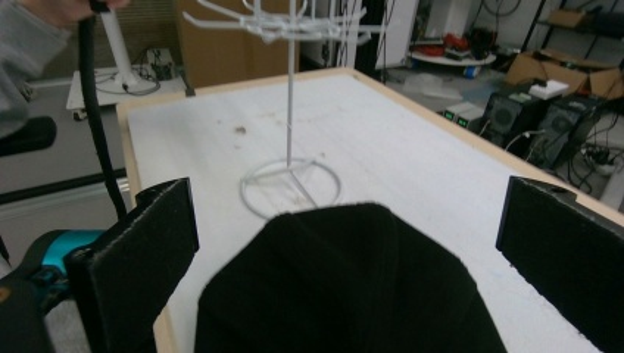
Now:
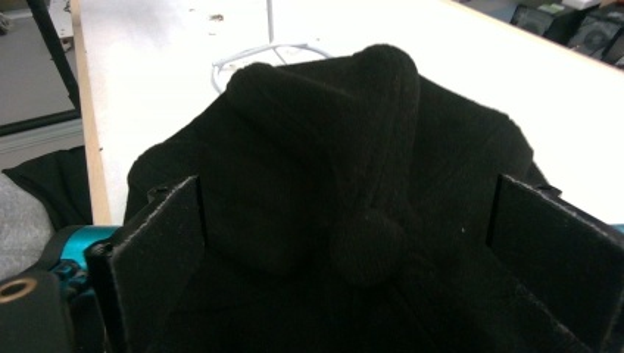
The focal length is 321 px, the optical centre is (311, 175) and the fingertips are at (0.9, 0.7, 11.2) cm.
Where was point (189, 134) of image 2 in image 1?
[240, 266]
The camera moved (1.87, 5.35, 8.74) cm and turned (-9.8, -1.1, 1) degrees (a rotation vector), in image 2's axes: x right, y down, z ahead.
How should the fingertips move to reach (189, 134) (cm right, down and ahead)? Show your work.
Match in image 1: (240, 266)
Lens distortion: small
With the camera's turn undone = (240, 266) rotated by (9.8, 1.1, -1) degrees = (250, 210)
Shift in y = 210 - 134 = 76 px
Pixels from centre = 210 - 175 = 35 px
Depth = (focal length × move down - pixels from centre × move ahead) / shift = (321 × 5.35 - 35 × 8.74) / 76 = (1717.35 - 305.9) / 76 = 1411.45 / 76 = 18.6 cm
Right of the camera = (x - centre x) × depth / focal length = (189 - 311) × 18.6 / 321 = -7.1 cm
Down from the camera = (y - centre y) × depth / focal length = (134 - 175) × 18.6 / 321 = -2.4 cm
Offset = (right, down, depth) - fingertips = (-7.1, -2.4, 18.6) - (0.9, 0.7, 11.2) = (-8.0, -3.1, 7.4) cm
Between the fingers? no
